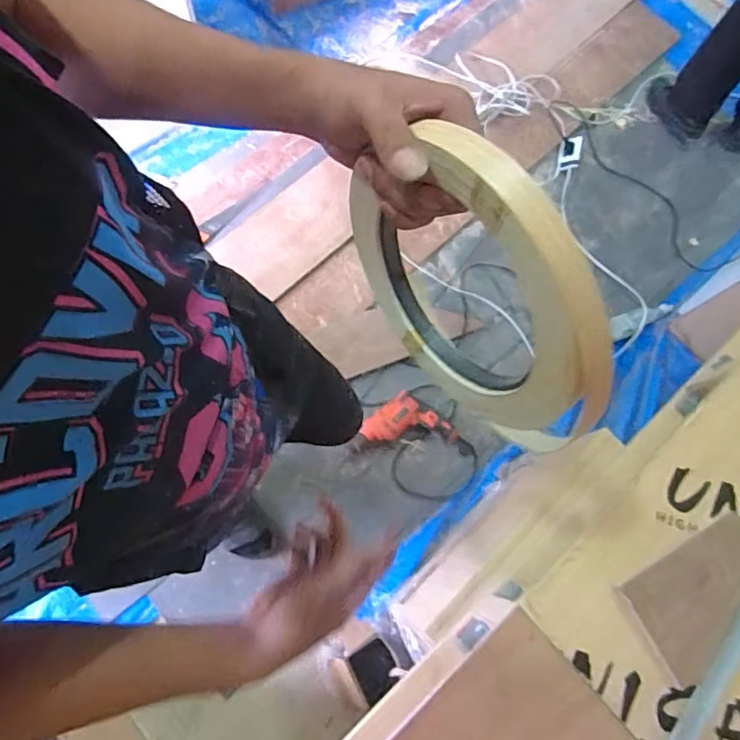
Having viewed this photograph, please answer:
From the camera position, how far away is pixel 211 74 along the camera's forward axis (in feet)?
1.214

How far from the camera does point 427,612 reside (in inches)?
37.28

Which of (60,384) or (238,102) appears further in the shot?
(238,102)

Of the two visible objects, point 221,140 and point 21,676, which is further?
point 221,140

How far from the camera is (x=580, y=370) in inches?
12.66

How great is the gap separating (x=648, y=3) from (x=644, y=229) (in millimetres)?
833

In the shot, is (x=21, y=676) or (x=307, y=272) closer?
(x=21, y=676)

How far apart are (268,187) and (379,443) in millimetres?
805

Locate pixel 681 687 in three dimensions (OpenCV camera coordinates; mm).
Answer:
(352, 358, 638)

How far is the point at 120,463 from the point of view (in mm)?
346

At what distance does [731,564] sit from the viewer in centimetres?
68.3

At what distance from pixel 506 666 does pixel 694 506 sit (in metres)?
0.313

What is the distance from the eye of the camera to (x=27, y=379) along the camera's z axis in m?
0.248

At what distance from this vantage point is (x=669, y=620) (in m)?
0.658

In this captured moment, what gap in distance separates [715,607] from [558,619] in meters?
0.184

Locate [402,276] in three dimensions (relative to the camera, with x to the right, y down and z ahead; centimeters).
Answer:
(2.5, -7.2, 43.8)

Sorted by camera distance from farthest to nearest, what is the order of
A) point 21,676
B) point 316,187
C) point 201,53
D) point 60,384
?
1. point 316,187
2. point 21,676
3. point 201,53
4. point 60,384

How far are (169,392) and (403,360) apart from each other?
3.868ft

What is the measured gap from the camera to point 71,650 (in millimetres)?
434

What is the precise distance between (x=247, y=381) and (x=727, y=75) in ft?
6.381

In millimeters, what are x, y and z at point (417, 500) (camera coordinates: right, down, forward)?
(122, 333, 1440)

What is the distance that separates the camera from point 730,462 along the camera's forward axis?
0.737 metres

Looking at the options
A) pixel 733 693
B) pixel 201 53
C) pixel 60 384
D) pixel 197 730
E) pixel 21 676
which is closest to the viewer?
pixel 60 384
